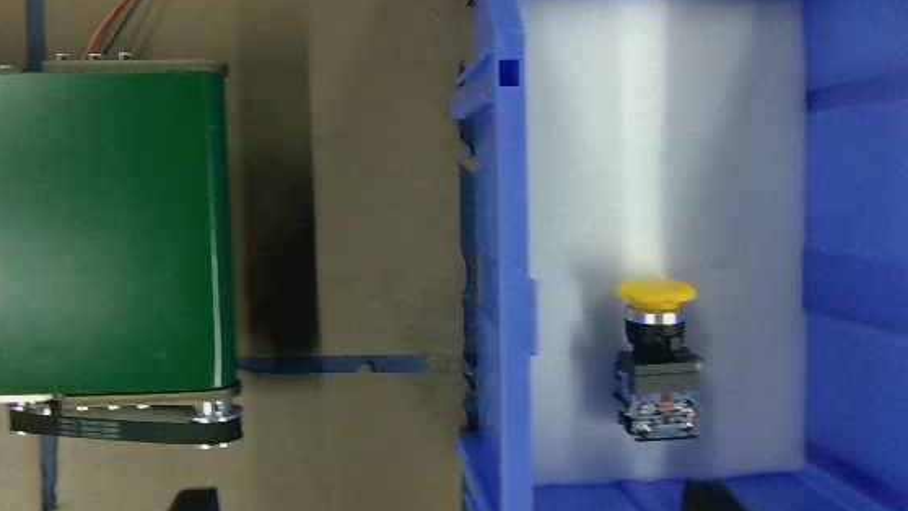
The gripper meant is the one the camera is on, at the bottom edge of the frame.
fingertips to the yellow-capped button, forward component along the approach axis only? No need to be exact. Answer in a sentence. The axial distance from the jaws to the yellow-capped button is 0.21 m.
Test item: indicate whether the yellow-capped button is located left or right of the gripper. Answer in a sentence. To grasp the yellow-capped button, the jaws have to slide right.
